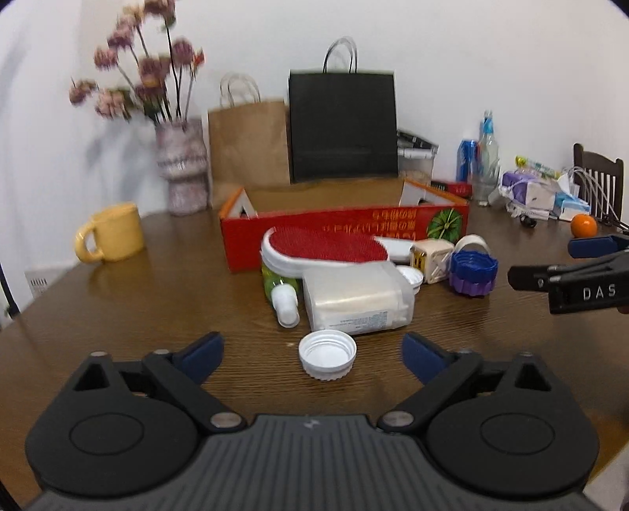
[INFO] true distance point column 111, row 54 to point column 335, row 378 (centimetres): 76.9
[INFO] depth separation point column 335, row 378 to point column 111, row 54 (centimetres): 22.8
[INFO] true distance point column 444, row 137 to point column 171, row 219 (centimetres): 77.5
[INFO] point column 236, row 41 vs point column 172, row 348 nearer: point column 172, row 348
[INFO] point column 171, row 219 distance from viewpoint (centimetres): 63.2
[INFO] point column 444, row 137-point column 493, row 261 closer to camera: point column 493, row 261
